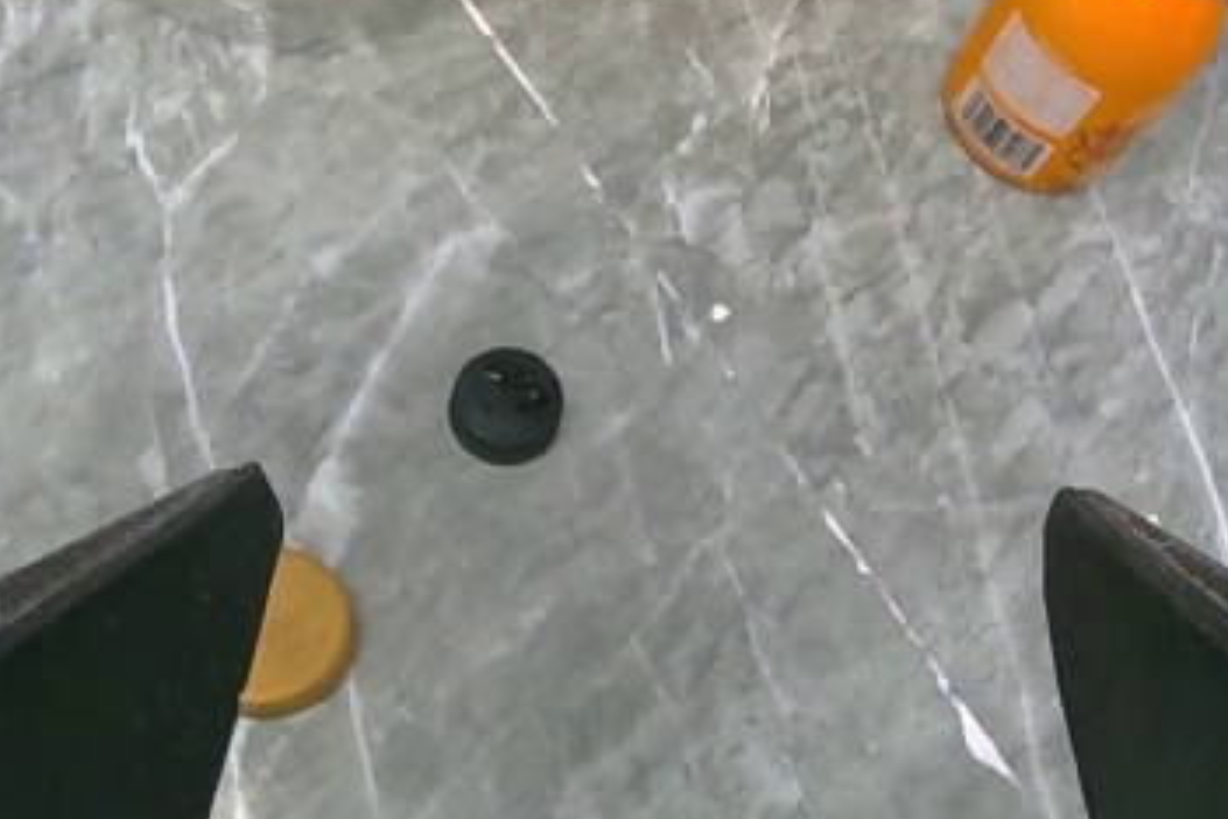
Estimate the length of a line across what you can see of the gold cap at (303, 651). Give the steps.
Actual size ≈ 3.7 cm
Edge pixels: (286, 717), (327, 565)
Size in the image = √((327 − 286)² + (717 − 565)²) = 157 px
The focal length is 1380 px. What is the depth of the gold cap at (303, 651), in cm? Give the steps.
Depth = focal length × actual size / size in the image = 1380 × 3.7 / 157 = 32.5 cm
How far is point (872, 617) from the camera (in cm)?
37.4
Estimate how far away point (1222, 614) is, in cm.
10.8
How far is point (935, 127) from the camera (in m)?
0.450
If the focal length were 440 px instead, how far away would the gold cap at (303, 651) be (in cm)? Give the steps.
Depth = focal length × actual size / size in the image = 440 × 3.7 / 157 = 10.4 cm
